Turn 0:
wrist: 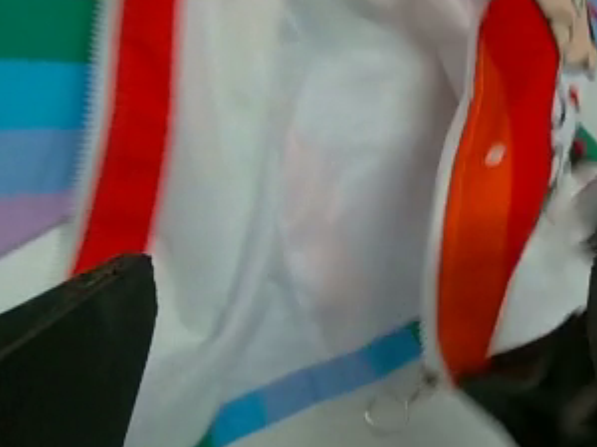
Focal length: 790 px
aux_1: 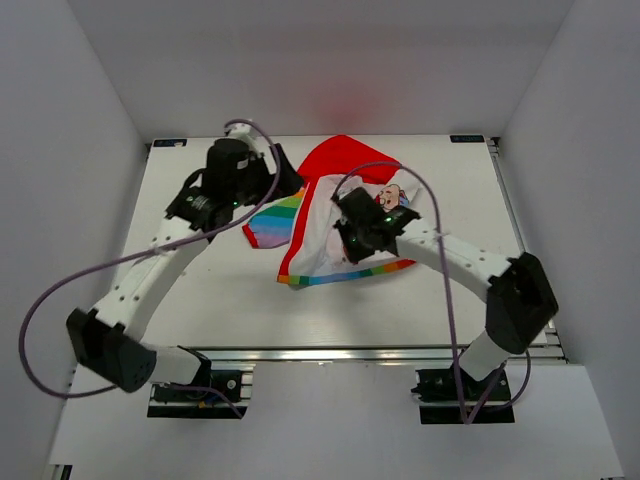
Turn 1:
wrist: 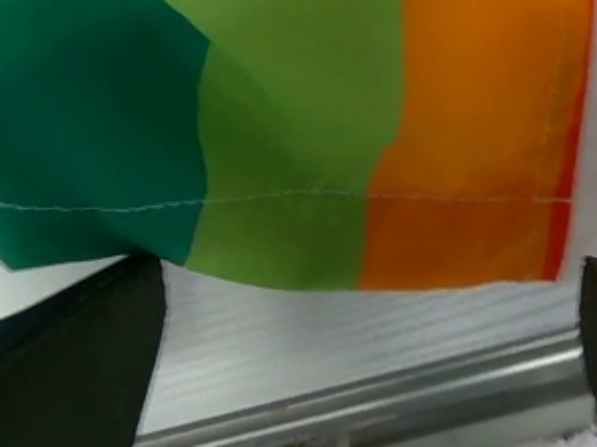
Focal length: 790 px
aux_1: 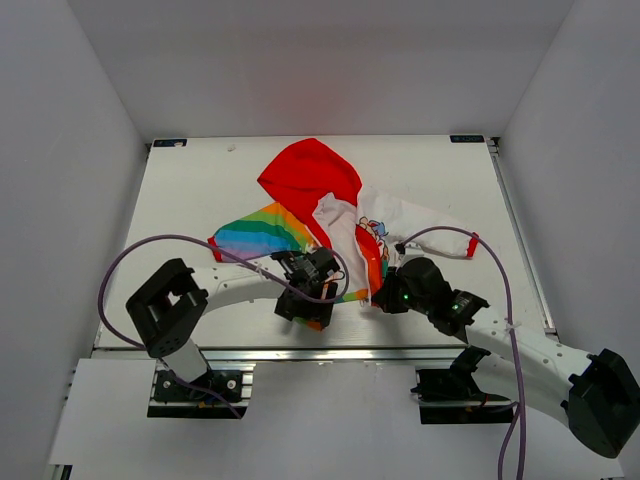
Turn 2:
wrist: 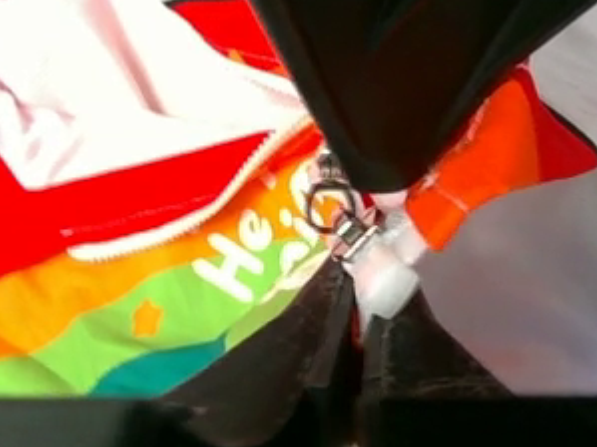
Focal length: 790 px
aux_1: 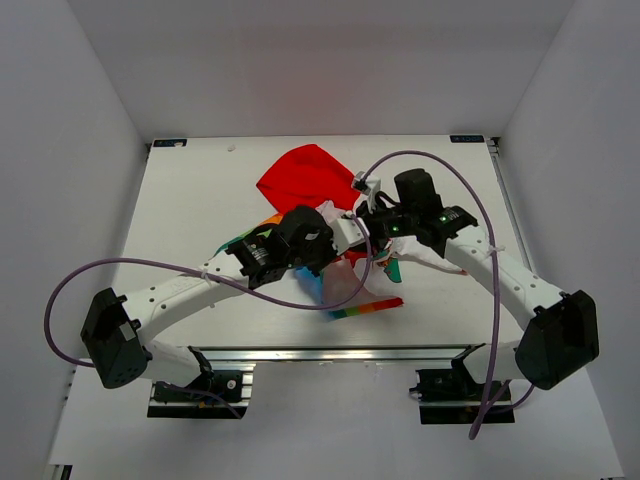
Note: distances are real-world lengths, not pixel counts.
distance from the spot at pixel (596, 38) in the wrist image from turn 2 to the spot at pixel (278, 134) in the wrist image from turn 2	13.3 cm.
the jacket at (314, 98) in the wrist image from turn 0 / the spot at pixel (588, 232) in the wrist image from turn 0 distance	24.9 cm.
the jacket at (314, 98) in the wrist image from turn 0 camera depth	46.1 cm.
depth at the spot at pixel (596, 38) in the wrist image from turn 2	28.5 cm.
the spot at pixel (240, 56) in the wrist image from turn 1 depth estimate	12.6 cm.
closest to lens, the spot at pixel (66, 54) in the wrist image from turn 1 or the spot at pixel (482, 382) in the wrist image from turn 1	The spot at pixel (66, 54) in the wrist image from turn 1.
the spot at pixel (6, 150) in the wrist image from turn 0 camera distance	39.2 cm.
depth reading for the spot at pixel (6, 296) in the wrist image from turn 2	36.8 cm.
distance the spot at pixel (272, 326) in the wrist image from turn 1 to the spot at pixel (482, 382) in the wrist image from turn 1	5.9 cm.
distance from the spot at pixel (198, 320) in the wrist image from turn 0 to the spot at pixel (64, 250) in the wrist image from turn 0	7.6 cm.
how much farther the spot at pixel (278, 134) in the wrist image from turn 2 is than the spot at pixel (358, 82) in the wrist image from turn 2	22.4 cm.
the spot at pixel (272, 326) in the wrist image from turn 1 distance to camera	18.3 cm.
